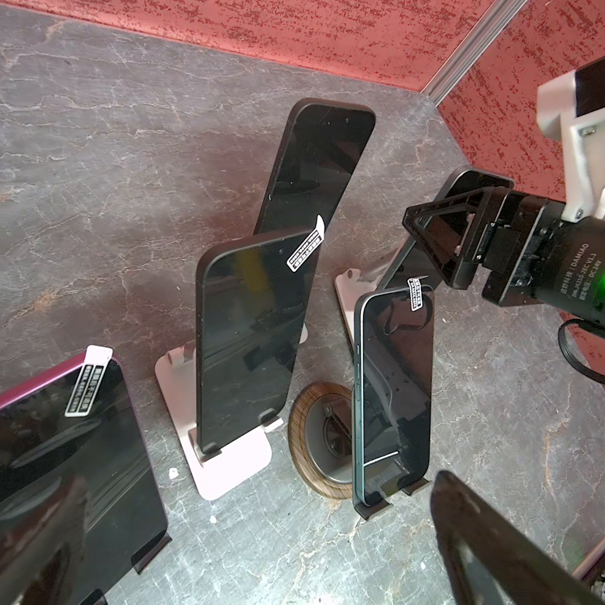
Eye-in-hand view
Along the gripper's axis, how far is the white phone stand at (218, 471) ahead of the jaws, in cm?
12.1 centimetres ahead.
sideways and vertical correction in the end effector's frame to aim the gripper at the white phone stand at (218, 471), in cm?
You'd move 3.0 centimetres left and 14.5 centimetres down.
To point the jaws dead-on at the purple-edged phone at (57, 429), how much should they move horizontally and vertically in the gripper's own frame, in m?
Shift 0.083 metres left and 0.023 metres down.
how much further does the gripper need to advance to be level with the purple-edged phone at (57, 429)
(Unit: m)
0.045 metres forward.
